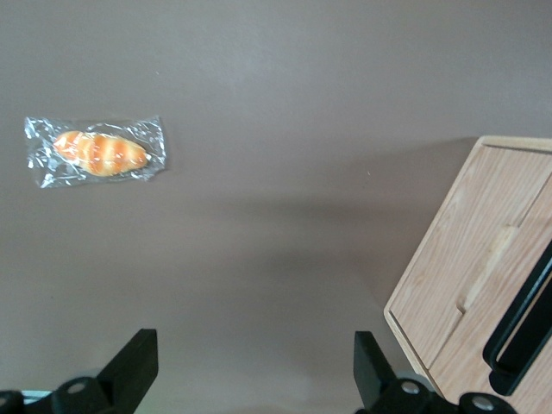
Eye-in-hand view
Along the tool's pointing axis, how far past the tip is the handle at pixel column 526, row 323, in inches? 5.4
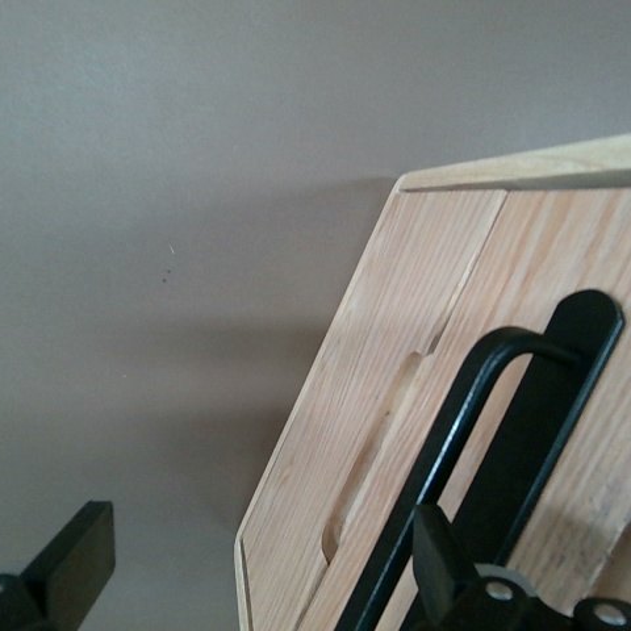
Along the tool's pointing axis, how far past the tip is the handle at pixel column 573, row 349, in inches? 0.3
